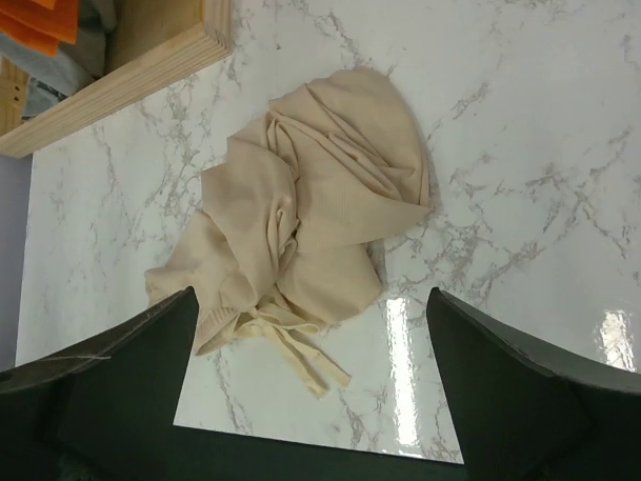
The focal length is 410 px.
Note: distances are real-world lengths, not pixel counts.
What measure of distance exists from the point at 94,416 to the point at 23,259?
887 mm

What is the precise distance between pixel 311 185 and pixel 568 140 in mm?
206

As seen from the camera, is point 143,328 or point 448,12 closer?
point 143,328

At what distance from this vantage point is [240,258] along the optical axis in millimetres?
363

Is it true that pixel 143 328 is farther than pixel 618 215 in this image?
No

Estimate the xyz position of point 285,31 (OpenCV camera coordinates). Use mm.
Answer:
(-41, -245, 479)

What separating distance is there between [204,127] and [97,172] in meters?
0.241

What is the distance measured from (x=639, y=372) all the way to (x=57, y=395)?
0.334 metres

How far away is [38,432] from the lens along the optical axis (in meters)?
0.065

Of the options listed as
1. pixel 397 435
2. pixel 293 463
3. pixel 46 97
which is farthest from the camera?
pixel 46 97

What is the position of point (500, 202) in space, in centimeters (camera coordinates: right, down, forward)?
(14.5, -3.0, 33.2)

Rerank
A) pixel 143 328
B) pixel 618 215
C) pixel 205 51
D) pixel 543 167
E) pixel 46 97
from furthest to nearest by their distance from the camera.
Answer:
pixel 46 97 → pixel 205 51 → pixel 543 167 → pixel 618 215 → pixel 143 328

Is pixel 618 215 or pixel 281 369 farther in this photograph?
pixel 281 369

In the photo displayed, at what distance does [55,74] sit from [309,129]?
420mm

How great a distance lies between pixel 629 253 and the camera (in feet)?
0.932

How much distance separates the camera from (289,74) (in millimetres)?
466

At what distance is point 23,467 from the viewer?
6.3cm

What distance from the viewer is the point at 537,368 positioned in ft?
0.263

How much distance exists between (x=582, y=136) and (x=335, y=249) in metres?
0.212

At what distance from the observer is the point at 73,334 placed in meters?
0.622

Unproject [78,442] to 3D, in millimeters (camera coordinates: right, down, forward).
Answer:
(-46, 38, 76)

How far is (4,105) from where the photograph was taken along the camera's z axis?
776mm

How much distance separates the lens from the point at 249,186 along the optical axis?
400mm
